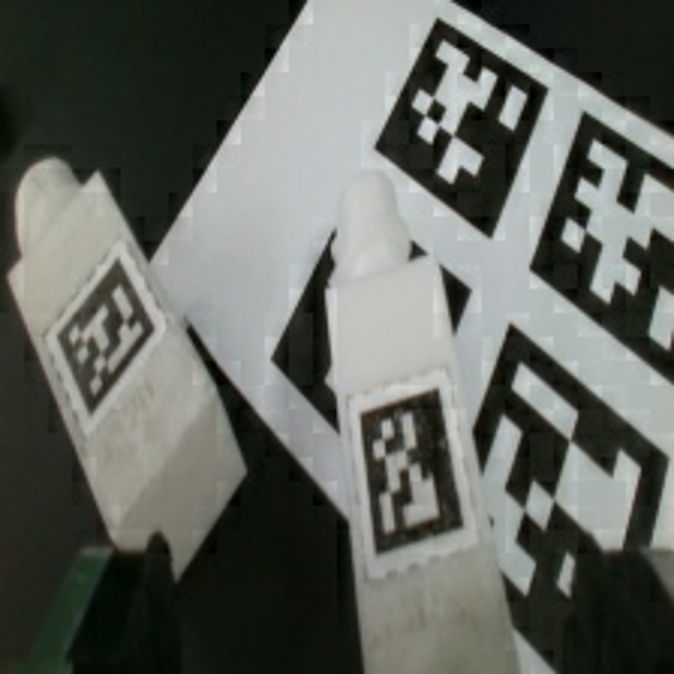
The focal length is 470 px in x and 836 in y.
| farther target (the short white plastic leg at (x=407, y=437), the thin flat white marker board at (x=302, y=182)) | The thin flat white marker board |
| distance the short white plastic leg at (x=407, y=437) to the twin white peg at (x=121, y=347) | 75 mm |
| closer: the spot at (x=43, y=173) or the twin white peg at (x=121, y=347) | The twin white peg at (x=121, y=347) |
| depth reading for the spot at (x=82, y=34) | 213 mm |
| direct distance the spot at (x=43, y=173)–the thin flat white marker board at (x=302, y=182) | 84 mm |
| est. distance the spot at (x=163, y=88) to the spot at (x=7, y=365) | 83 mm |
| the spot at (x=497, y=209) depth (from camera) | 165 mm |
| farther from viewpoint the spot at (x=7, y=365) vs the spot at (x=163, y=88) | The spot at (x=163, y=88) |
